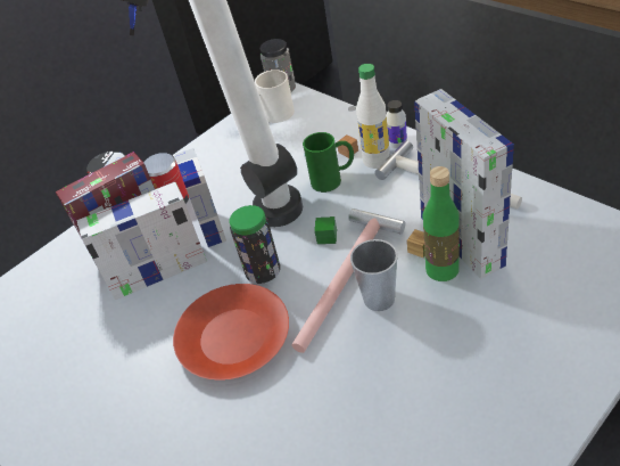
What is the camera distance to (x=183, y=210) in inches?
49.82

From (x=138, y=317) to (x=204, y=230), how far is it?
0.688 ft

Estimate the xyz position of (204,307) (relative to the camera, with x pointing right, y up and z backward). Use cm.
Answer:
(-19.4, -13.5, -126.5)

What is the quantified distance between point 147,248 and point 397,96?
0.890m

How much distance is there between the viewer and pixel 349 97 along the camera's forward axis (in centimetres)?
202.0

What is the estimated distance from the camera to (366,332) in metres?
1.189

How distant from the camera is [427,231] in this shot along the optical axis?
1.172 metres

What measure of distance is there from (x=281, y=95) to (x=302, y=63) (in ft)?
4.278

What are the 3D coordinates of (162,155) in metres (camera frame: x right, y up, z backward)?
(-0.312, 0.163, -1.455)

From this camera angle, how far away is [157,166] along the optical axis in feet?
4.691

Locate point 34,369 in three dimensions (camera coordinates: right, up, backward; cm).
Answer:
(-49.6, -24.6, -124.3)

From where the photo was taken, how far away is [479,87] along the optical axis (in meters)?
1.647

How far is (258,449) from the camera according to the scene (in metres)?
1.064

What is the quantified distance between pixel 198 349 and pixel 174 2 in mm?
1473

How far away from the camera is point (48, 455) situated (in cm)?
111.4

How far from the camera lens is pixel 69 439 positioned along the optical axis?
44.44 inches

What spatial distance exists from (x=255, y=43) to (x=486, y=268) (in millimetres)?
1692

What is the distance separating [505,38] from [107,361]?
106.1 cm
